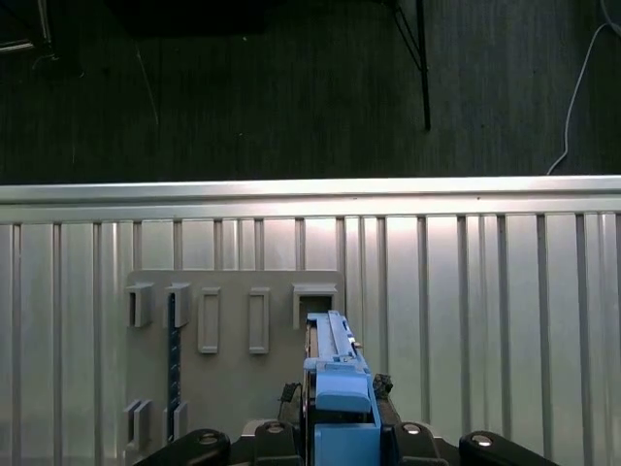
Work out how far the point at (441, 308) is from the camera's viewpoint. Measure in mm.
371 mm.
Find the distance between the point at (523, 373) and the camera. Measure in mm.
369 mm.
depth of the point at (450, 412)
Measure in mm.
368 mm.
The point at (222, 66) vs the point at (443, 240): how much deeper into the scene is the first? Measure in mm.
812 mm.
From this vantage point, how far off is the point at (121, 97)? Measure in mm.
1187 mm.
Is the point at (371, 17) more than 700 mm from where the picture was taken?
Yes.
